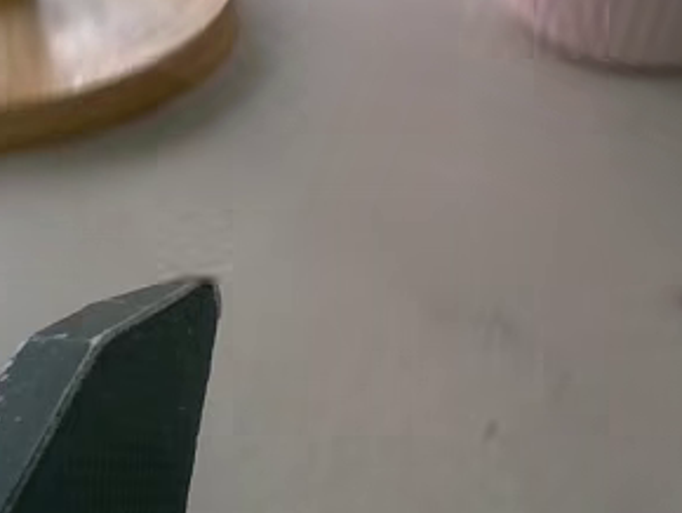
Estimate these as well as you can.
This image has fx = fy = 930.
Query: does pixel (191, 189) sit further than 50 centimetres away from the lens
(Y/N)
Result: N
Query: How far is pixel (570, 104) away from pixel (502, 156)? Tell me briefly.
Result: Roughly 3.0 centimetres in a straight line.
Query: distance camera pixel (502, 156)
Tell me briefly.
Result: Roughly 21.3 centimetres.
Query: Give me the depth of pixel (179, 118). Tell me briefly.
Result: 23.0 centimetres from the camera.
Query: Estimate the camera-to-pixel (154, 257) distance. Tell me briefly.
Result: That's 18.9 centimetres.
